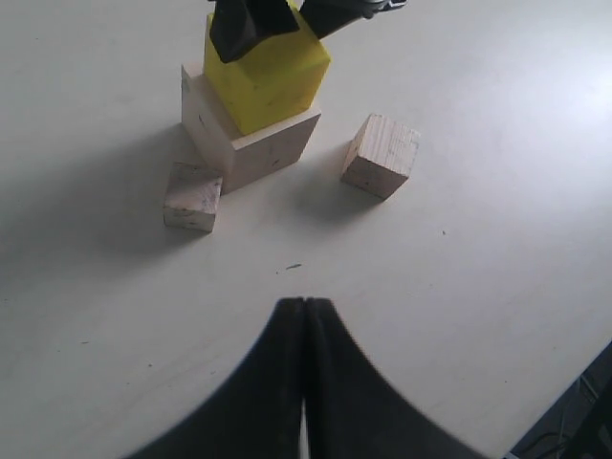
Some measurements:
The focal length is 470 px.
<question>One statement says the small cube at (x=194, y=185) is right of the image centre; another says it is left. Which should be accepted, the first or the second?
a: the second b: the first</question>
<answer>a</answer>
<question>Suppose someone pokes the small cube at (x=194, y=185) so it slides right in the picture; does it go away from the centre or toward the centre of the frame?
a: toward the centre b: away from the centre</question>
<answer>a</answer>
